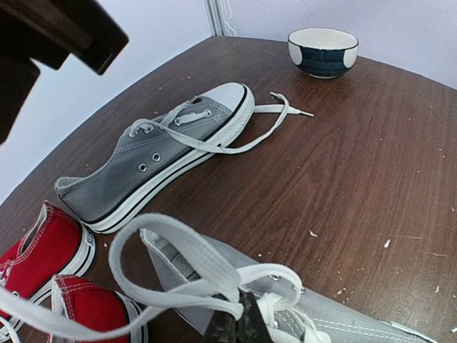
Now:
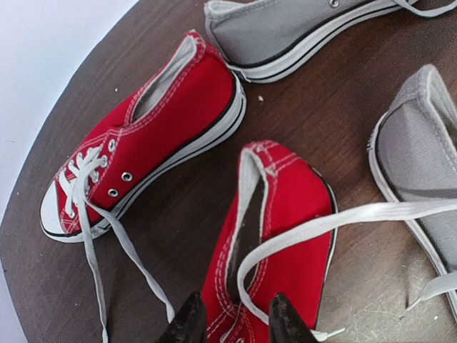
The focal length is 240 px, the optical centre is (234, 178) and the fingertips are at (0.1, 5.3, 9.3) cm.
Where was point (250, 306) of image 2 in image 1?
out of view
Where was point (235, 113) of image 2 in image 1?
[82, 257]
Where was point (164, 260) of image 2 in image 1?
out of view
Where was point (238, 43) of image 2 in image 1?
[80, 207]
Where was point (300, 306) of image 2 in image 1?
out of view
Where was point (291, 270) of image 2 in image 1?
out of view
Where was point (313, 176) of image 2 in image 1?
[109, 298]
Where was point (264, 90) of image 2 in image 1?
[107, 239]
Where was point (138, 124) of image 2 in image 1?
[20, 259]
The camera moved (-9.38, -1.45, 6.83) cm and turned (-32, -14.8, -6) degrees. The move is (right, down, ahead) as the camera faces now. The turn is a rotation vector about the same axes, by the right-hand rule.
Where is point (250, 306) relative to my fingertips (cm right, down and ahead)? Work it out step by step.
Match in image 1: out of view, so can't triangulate
Depth by eye ≈ 11.1 cm
Right of the camera ≈ 0.8 cm
Down from the camera ≈ 6.5 cm
Offset = (right, down, depth) - fingertips = (0.8, 6.5, 11.1) - (0.1, 5.3, 9.3) = (0.7, 1.2, 1.8) cm
Between the fingers? no
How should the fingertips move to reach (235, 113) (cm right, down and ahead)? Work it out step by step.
Match in image 1: (82, 257)
Lens distortion: too large to triangulate
Depth by eye ≈ 16.5 cm
Right of the camera = (x - centre x) × depth / focal length = (235 - 234) × 16.5 / 240 = 0.1 cm
Down from the camera = (y - centre y) × depth / focal length = (113 - 178) × 16.5 / 240 = -4.5 cm
Offset = (right, down, depth) - fingertips = (0.1, -4.5, 16.5) - (0.1, 5.3, 9.3) = (0.0, -9.8, 7.2) cm
Between the fingers? no
